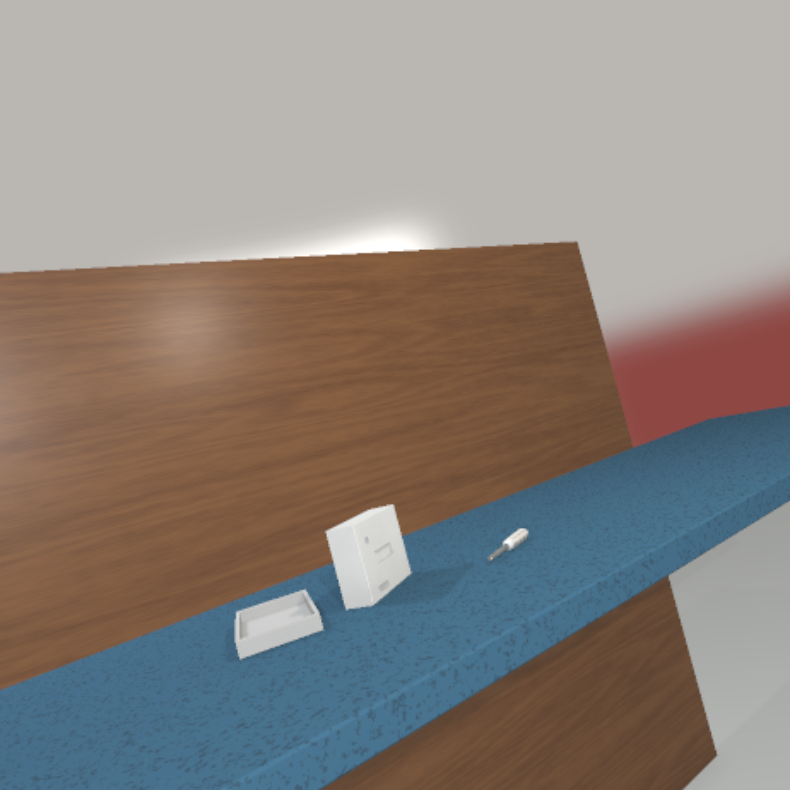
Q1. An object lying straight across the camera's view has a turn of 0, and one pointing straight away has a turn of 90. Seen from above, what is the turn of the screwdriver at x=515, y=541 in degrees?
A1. 55

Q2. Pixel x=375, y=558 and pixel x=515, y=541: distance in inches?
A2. 7

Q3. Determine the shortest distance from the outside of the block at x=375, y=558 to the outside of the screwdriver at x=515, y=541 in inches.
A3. 4

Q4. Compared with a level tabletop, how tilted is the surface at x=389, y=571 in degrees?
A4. 90

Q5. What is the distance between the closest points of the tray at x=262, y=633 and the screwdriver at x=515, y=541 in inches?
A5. 7

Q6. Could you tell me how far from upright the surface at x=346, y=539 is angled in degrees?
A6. 1

